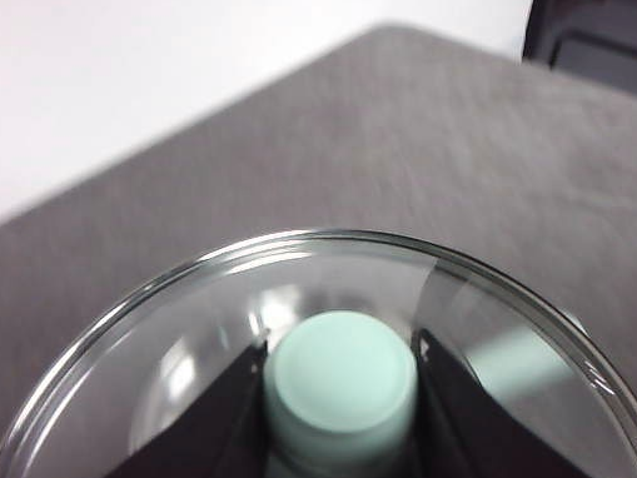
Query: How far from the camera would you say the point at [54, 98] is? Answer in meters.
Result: 0.531 m
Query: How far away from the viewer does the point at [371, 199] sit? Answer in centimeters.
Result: 56.8 cm
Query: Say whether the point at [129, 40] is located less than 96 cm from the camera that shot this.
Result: Yes
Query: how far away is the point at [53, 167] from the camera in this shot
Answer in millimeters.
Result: 565 mm
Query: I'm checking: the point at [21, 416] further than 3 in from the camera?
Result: Yes
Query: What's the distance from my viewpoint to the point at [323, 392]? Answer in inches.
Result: 4.1 in
